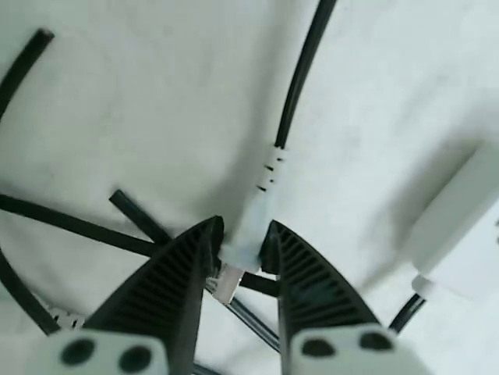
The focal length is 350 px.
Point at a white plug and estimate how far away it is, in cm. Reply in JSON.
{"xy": [239, 251], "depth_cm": 12.3}
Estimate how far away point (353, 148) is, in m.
0.122
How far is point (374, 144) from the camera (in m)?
0.121
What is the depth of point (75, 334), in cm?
7.5
